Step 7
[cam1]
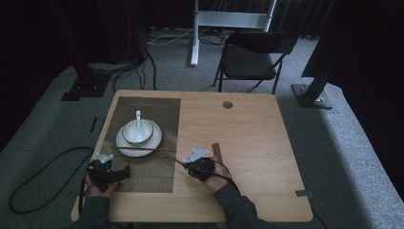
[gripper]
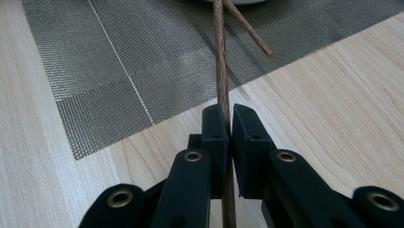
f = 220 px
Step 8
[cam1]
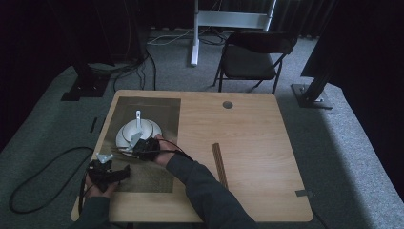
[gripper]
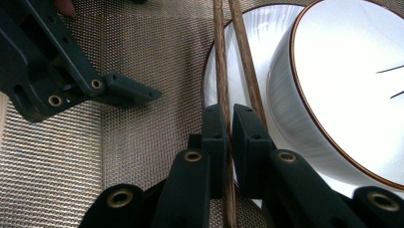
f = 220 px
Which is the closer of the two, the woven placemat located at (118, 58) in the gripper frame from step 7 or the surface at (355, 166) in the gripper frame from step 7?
The surface at (355, 166) in the gripper frame from step 7
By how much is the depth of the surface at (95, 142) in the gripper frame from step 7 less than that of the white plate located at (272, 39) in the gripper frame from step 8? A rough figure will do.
3 centimeters
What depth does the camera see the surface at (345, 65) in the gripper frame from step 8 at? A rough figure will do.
14 centimeters
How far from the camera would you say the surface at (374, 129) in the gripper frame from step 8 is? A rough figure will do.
13 centimeters
